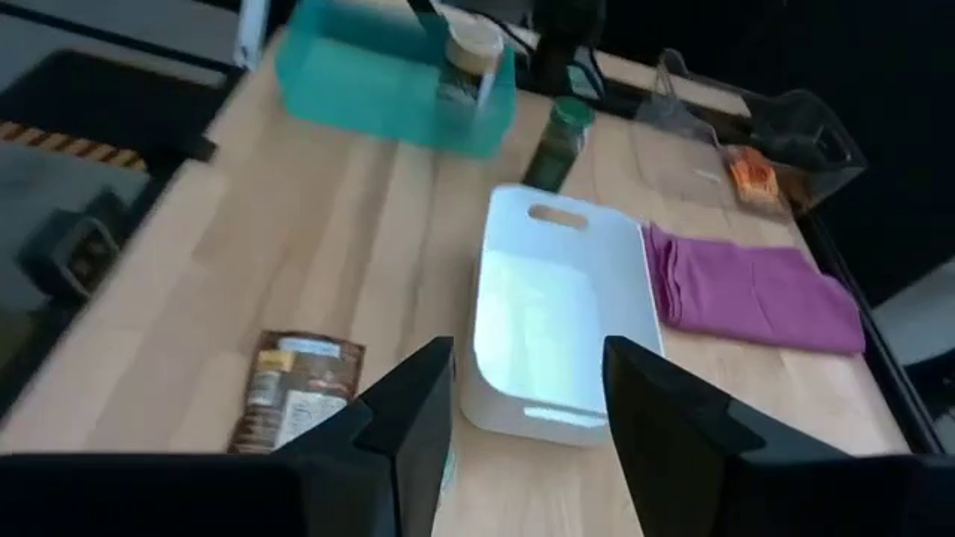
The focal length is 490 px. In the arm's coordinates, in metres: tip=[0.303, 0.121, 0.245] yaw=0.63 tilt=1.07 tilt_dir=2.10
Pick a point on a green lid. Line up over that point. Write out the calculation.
Green lid: pixel (572, 112)
Where the gripper would land: below the picture
Gap right in the picture ~ 0.107 m
Gap up in the picture ~ 0.366 m
Picture right, in the arm's axes = (cos(yaw), sin(yaw)) = (cos(0.63), sin(0.63)) = (0.808, 0.589)
Picture up, in the arm's axes = (-sin(yaw), cos(yaw)) = (-0.589, 0.808)
Move = gap right * picture right + gap up * picture up = 0.107 * (0.808, 0.589) + 0.366 * (-0.589, 0.808) = (-0.129, 0.359) m
Goal = tip + move = (0.303, 0.121) + (-0.129, 0.359) = (0.174, 0.480) m
Distance to move = sqrt((-0.129)**2 + 0.359**2) = 0.381 m
Lined up before the move (within 0.02 m)? 0.381 >= 0.02, so no
